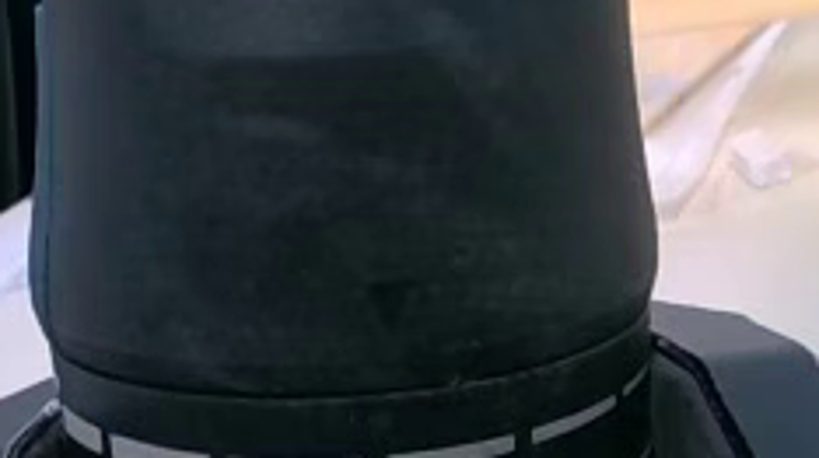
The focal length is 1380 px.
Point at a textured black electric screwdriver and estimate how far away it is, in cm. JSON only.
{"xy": [344, 218], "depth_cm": 7.1}
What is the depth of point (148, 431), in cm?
7.6
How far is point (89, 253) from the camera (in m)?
0.07
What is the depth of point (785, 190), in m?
0.39
